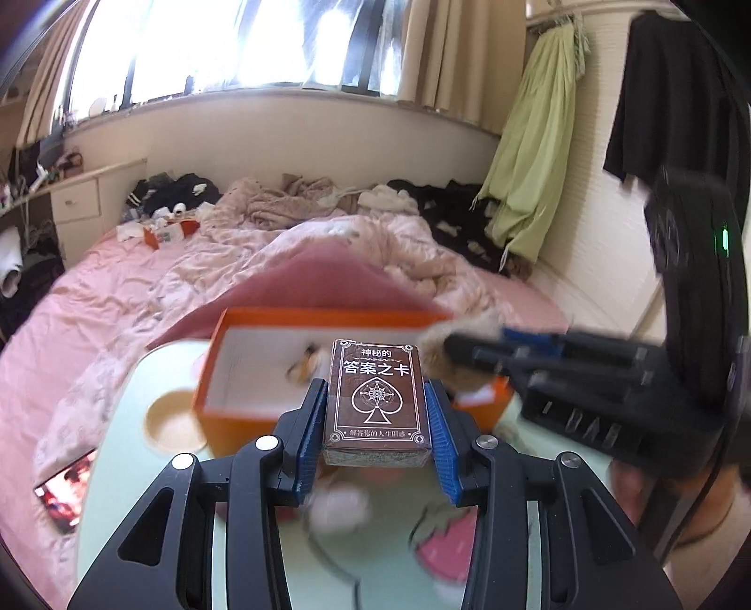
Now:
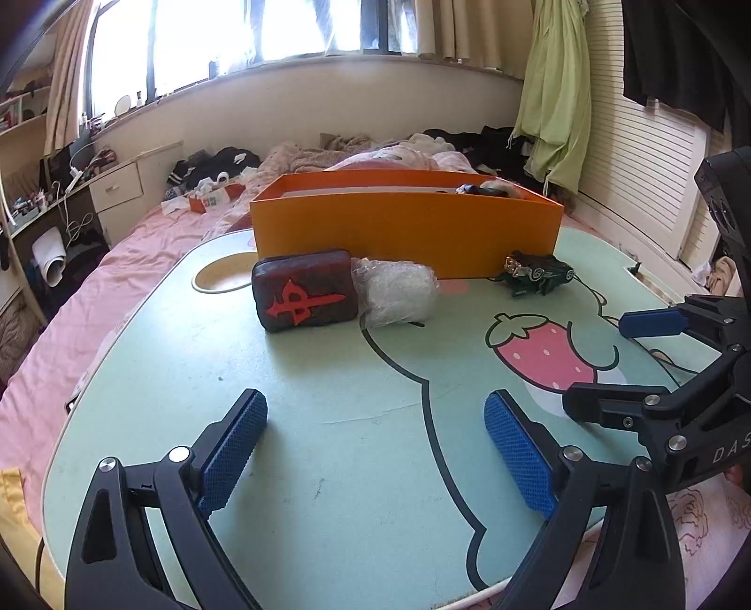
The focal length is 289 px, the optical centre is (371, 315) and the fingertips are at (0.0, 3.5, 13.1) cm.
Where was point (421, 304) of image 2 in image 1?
[356, 522]
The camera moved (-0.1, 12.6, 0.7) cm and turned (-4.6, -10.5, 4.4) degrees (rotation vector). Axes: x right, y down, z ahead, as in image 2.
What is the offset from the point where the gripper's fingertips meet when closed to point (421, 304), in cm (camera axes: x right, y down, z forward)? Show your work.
In image 1: (356, 522)
Lens distortion: too large to triangulate
Depth by eye ≈ 16.0 cm
Right of the camera = (x - centre x) × depth / focal length = (421 - 371) × 16.0 / 289 = 2.8 cm
Down from the camera = (y - centre y) × depth / focal length = (304 - 315) × 16.0 / 289 = -0.6 cm
From the fingertips = (right, down, depth) - fingertips = (2.8, -0.6, 16.0) - (0.0, 3.5, 13.1) = (2.8, -4.1, 2.9) cm
Is that point where the fingertips would close? no
